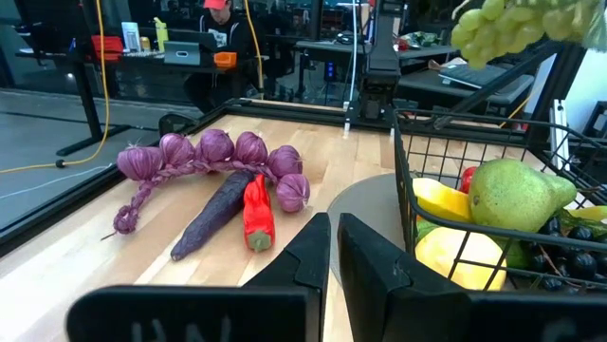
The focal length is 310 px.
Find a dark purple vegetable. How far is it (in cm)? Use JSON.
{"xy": [224, 205], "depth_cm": 39.8}
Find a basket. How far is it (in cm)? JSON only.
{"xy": [525, 141], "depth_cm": 70.1}
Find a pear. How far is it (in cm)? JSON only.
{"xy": [517, 195], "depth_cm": 28.3}
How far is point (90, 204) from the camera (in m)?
0.422
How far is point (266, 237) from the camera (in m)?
0.348
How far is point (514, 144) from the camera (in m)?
0.694
